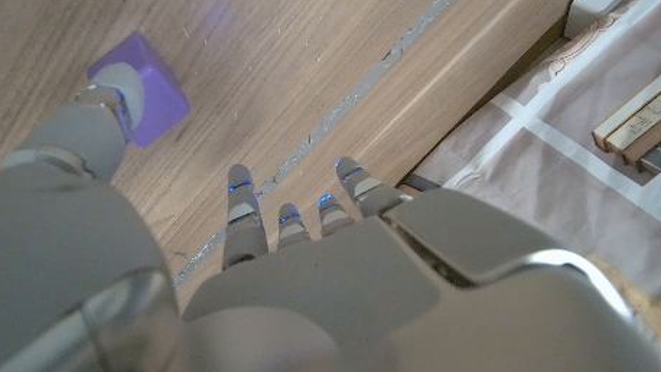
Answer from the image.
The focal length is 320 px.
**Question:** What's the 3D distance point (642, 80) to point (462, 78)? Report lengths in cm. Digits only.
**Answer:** 19.7

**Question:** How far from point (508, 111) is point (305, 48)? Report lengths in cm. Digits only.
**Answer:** 35.2

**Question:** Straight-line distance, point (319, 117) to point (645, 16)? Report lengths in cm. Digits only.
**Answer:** 40.6

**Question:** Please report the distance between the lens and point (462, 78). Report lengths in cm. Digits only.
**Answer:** 44.8

